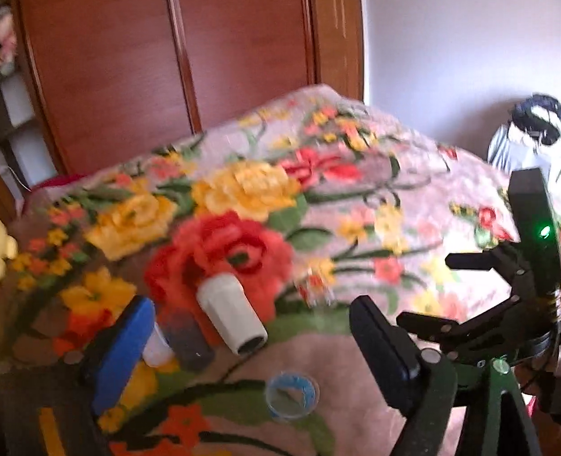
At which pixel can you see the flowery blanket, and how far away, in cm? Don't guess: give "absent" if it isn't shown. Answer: (348, 199), 83.3 centimeters
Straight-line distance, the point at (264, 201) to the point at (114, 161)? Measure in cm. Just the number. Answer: 70.3
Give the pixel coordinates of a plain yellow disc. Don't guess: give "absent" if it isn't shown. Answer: absent
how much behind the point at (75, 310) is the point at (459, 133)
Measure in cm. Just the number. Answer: 127.9
